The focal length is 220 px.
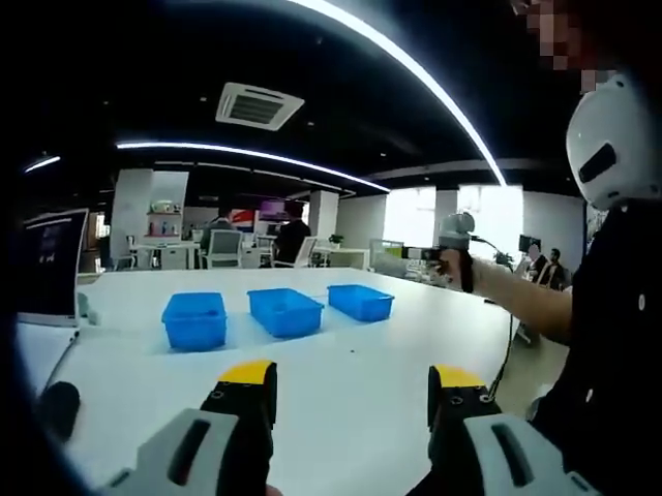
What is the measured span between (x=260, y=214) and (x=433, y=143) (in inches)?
140.50

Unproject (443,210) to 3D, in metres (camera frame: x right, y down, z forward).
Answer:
(2.003, -1.088, 3.986)

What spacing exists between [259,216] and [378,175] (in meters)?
2.65

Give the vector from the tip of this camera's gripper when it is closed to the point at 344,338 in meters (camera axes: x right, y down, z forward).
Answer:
(0.005, 0.094, 0.284)

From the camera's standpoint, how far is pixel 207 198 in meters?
3.98

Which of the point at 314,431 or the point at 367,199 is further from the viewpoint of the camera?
the point at 367,199

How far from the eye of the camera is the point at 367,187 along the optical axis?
469.1cm

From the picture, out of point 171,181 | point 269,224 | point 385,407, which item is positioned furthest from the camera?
point 269,224

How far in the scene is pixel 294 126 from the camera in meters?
2.60

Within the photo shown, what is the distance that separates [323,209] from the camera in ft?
15.67

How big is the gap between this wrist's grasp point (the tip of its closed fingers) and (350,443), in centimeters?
12.8

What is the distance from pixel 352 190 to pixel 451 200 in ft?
7.34

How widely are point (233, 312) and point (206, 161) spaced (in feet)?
13.94

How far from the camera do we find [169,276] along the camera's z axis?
0.68 meters

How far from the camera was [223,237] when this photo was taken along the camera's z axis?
2.21m

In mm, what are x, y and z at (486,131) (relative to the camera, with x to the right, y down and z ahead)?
(1874, -1740, 2005)

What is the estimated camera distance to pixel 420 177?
3.97 meters

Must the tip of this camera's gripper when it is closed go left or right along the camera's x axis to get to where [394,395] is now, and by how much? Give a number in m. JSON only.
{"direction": "right", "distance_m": 0.067}

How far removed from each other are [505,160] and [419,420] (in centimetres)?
388.6

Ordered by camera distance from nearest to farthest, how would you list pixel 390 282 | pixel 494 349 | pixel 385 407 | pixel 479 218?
pixel 385 407 → pixel 494 349 → pixel 390 282 → pixel 479 218

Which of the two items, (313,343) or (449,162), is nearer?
(313,343)

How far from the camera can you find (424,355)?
349 mm

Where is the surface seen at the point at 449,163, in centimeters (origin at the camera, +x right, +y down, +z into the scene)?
(188.1, -179.1, 326.4)

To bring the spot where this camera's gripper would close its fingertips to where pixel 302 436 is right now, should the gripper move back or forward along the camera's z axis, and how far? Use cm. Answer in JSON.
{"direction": "forward", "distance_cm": 3.7}

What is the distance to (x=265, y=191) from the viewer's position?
460.9cm

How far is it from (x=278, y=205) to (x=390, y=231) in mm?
2514

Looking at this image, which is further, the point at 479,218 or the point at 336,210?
the point at 336,210
